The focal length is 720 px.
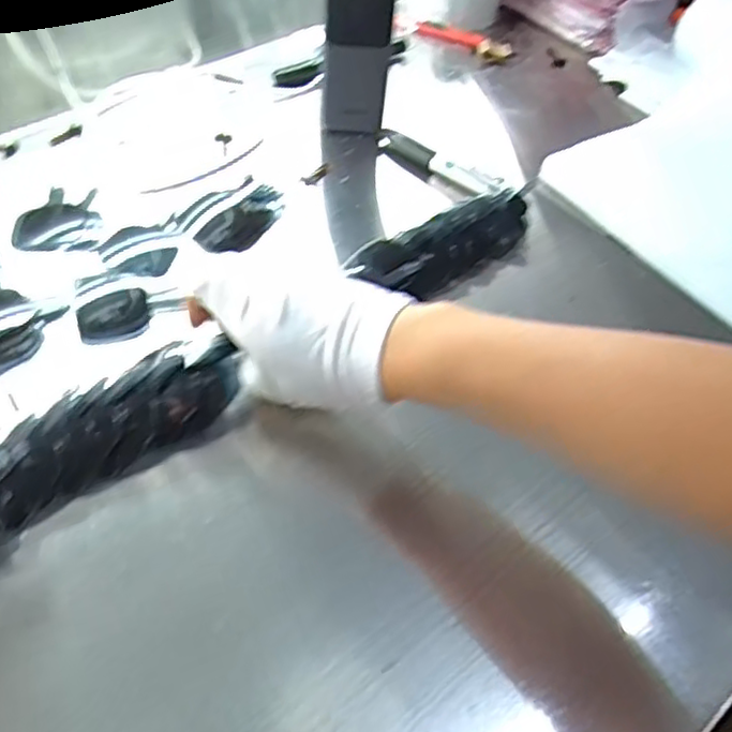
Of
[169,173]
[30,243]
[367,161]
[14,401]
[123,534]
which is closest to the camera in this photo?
[123,534]

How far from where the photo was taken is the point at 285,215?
1.718 ft

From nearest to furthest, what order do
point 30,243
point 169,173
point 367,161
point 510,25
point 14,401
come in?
1. point 14,401
2. point 30,243
3. point 169,173
4. point 367,161
5. point 510,25

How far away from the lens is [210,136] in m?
0.574

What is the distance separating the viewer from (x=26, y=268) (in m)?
0.469

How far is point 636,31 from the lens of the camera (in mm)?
686

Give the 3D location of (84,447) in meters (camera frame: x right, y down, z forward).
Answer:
(-0.146, 0.042, 0.373)

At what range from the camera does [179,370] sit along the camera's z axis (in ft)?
1.303

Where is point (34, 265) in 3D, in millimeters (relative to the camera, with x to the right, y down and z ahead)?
(-219, -67, 472)

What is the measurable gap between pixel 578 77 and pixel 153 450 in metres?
0.555

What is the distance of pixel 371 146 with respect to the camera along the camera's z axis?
603mm

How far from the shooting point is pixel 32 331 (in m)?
0.434

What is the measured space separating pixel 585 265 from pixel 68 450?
0.352 metres

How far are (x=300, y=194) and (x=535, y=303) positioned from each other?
0.193 meters

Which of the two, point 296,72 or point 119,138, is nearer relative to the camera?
point 119,138

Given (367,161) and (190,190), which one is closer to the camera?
(190,190)

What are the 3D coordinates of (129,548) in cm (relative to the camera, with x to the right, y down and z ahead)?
(-11.5, 8.8, 35.0)

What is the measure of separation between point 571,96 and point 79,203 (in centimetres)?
48.1

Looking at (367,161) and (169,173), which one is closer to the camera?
(169,173)

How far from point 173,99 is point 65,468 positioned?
345 mm

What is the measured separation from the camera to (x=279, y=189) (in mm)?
543

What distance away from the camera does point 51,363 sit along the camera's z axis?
423 millimetres

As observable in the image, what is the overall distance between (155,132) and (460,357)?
0.370 metres
